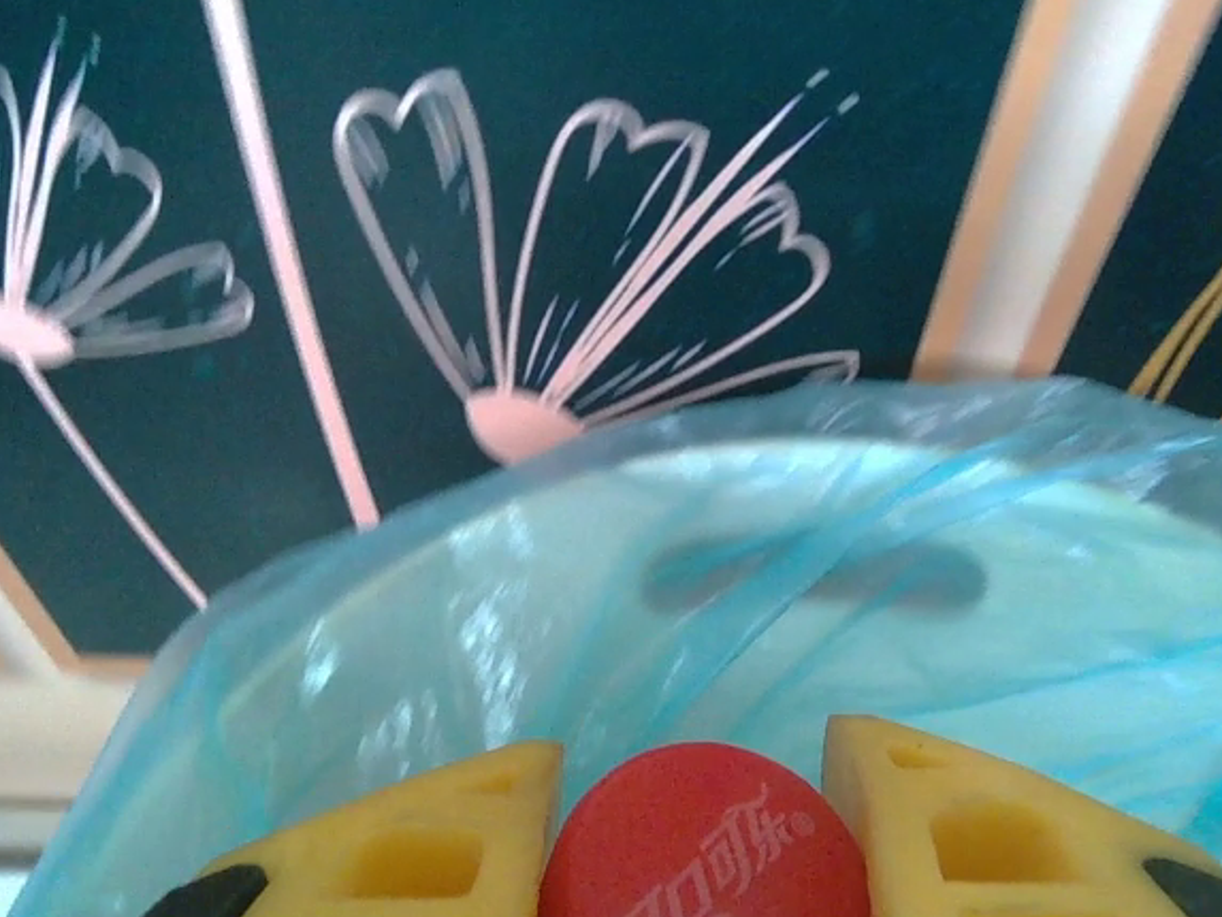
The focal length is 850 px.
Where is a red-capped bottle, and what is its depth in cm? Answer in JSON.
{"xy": [706, 903], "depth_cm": 6.6}
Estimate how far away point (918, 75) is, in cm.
19.6
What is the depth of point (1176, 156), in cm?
20.9
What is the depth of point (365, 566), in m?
0.15
